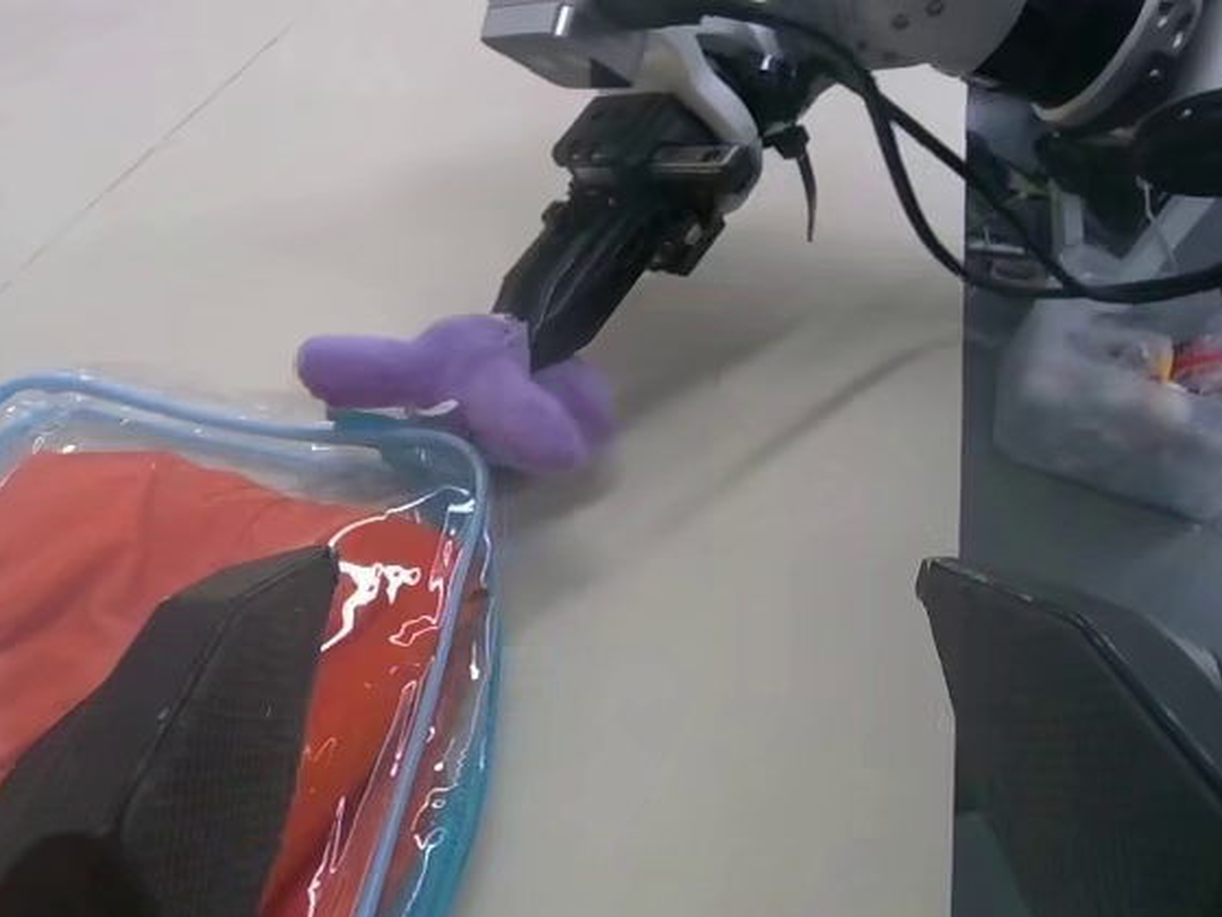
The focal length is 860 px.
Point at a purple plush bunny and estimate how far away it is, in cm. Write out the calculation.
Pixel: (465, 372)
Edges: (445, 422), (481, 315)
Size in pixels = √((481 - 445)² + (422 - 315)²) = 113 px
Physical size ≈ 3.6 cm
Depth = focal length · physical size / size in pixels = 860 · 3.6 / 113 = 27.4 cm
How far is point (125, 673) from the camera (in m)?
0.068
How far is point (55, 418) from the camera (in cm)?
31.0
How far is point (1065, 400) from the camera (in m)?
1.006
